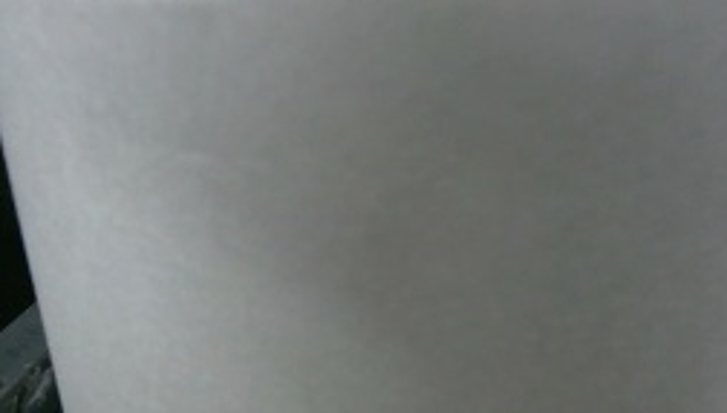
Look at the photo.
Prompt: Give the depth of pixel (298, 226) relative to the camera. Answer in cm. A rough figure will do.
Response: ~4 centimetres

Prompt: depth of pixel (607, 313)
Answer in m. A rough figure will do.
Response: ~0.04 metres

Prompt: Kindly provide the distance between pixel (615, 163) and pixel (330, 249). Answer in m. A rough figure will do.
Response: ~0.02 metres

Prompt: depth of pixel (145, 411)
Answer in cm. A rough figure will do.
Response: ~5 centimetres

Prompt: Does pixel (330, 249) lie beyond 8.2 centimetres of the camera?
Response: No

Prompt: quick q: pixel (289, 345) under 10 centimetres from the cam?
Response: Yes

